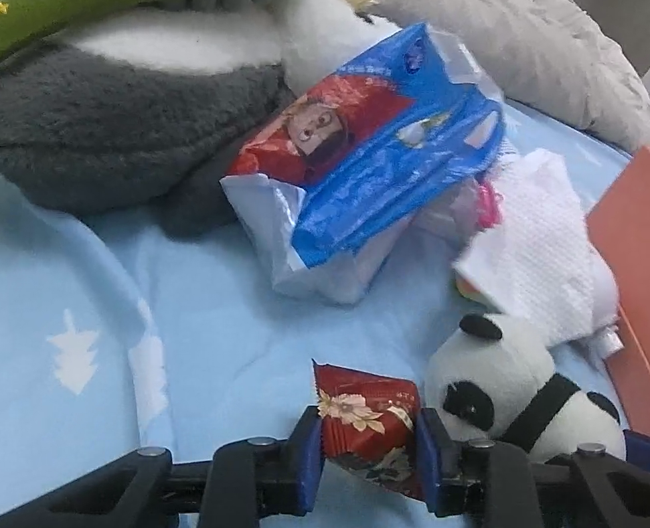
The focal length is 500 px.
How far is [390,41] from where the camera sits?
0.800ft

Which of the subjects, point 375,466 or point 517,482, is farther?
point 375,466

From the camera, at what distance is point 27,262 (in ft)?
0.640

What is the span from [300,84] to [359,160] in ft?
0.181

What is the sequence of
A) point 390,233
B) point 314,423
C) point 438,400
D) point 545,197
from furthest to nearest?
point 545,197
point 390,233
point 438,400
point 314,423

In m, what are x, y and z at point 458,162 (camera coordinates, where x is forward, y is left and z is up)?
(0.233, -0.064, 0.050)

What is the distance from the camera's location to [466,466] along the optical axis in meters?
0.099

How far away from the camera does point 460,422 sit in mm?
195

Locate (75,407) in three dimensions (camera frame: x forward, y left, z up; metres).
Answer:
(0.165, 0.094, -0.051)

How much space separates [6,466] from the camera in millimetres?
138

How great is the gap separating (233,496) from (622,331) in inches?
12.04

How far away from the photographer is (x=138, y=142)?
0.642ft

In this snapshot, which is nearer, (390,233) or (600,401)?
(600,401)

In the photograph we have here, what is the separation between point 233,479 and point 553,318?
9.32 inches

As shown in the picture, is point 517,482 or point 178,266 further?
point 178,266

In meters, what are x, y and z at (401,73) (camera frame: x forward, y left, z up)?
(0.246, -0.038, 0.099)

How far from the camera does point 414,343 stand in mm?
254

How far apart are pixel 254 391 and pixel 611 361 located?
0.244m

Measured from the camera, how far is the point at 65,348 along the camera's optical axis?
0.178 m

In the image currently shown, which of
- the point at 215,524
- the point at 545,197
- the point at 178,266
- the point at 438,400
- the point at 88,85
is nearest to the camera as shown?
the point at 215,524

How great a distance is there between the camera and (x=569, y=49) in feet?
1.824

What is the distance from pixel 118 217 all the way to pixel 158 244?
24 millimetres

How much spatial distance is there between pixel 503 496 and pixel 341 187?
170 mm
